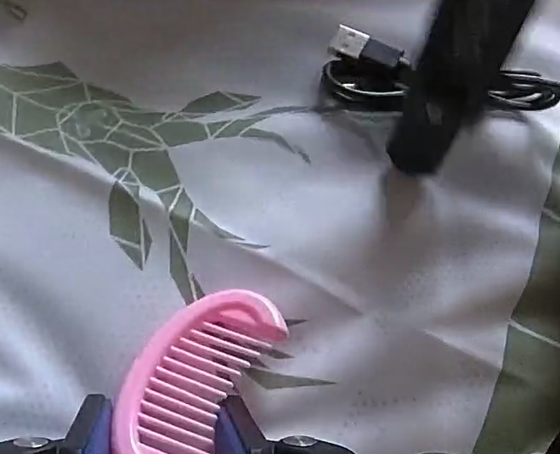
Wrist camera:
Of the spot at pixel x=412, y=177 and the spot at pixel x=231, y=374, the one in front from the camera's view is the spot at pixel x=231, y=374.
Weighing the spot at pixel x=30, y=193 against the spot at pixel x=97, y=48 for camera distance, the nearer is the spot at pixel x=30, y=193.
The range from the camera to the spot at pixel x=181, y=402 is 0.143 metres.
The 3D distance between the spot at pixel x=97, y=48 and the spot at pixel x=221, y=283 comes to 0.113 metres.
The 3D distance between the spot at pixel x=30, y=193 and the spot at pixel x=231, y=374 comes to 0.089 metres.
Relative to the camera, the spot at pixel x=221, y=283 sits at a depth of 0.179 metres.
